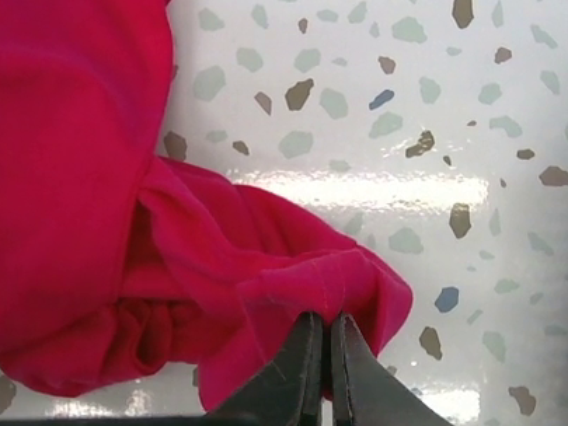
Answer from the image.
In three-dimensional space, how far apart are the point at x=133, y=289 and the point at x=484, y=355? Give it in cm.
19.1
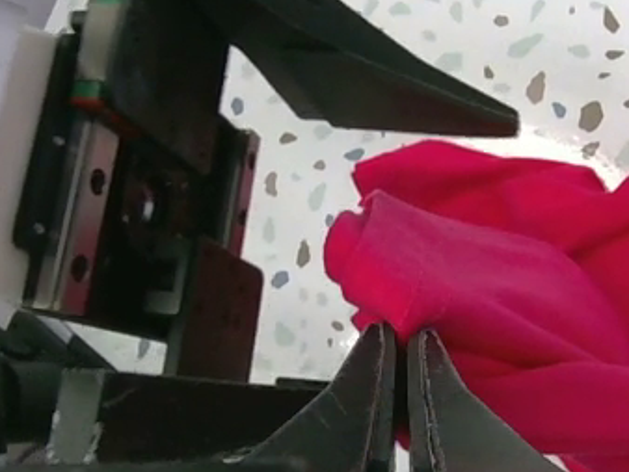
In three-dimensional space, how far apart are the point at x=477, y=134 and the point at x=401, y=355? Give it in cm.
12.1
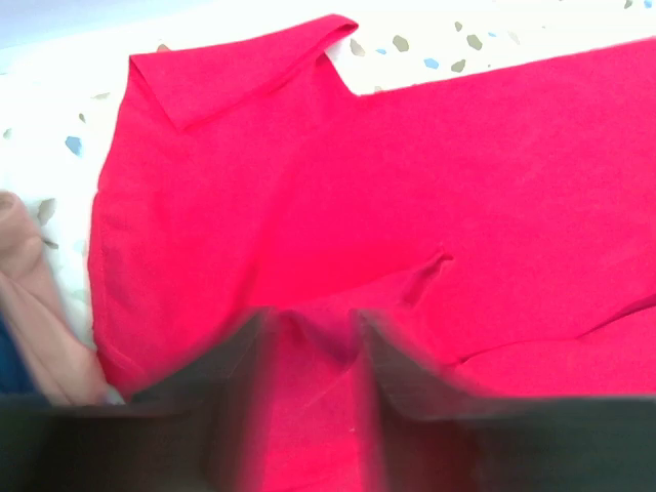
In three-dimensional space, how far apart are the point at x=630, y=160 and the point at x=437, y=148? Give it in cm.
18.8
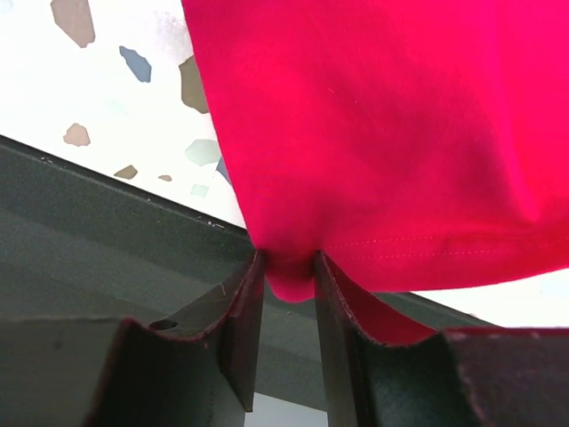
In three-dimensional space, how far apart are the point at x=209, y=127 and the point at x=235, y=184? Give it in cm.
2.2
